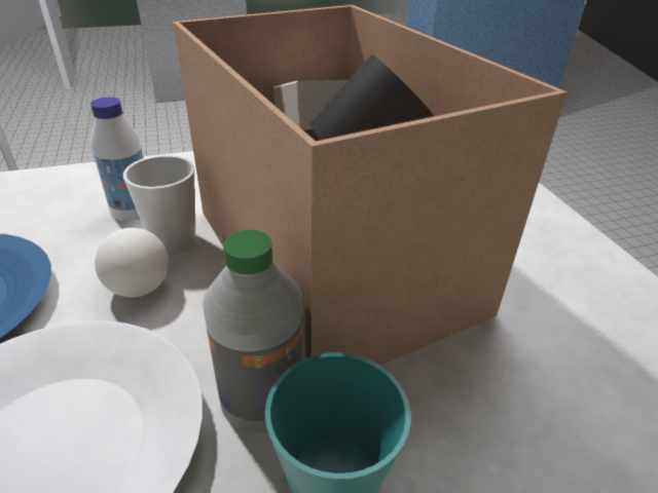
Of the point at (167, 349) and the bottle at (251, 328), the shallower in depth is the bottle at (251, 328).
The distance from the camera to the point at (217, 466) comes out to 14.0 inches.
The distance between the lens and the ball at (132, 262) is 17.8 inches.
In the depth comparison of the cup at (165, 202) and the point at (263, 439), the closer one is the point at (263, 439).
